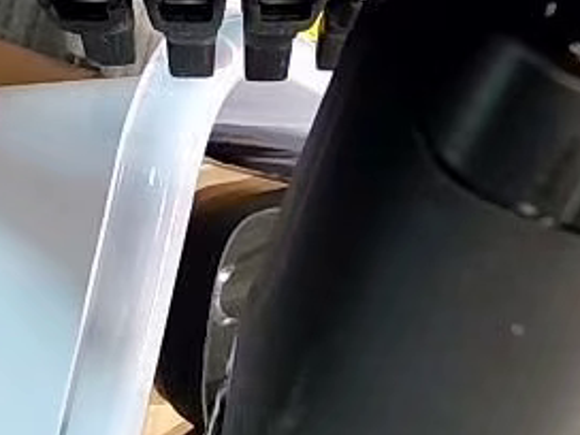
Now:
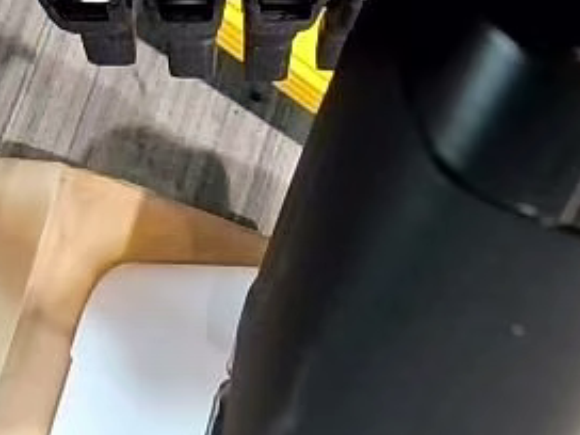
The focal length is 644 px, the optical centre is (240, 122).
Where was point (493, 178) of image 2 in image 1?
on the gripper
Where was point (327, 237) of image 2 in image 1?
on the gripper
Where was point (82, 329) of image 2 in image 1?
out of view
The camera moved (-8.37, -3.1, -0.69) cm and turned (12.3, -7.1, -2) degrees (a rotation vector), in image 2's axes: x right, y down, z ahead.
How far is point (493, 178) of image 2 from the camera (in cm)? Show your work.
Match in image 1: it moves with the camera, so can't triangulate
Depth ≈ 6.3 cm
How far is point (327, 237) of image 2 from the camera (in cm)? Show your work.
Match in image 1: it moves with the camera, so can't triangulate
Depth ≈ 7.9 cm
